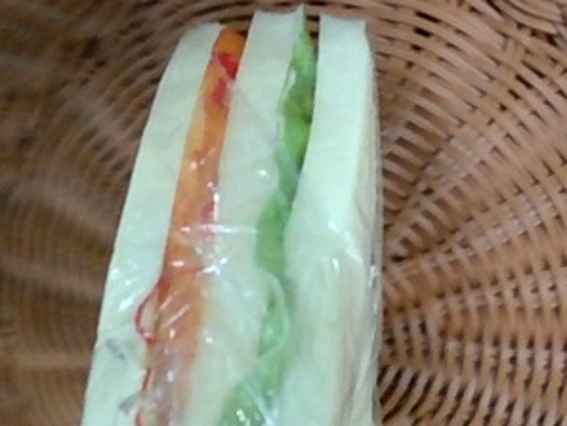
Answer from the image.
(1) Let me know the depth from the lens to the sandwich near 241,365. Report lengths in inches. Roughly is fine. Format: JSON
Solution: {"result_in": 5}
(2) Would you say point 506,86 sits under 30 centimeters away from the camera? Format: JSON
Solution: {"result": true}
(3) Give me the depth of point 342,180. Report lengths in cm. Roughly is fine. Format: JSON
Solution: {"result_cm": 14}
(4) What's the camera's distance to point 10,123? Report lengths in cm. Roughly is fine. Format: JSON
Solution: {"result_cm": 24}
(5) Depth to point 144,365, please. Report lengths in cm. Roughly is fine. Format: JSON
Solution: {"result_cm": 13}
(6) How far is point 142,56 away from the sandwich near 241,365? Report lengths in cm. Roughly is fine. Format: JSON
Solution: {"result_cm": 13}
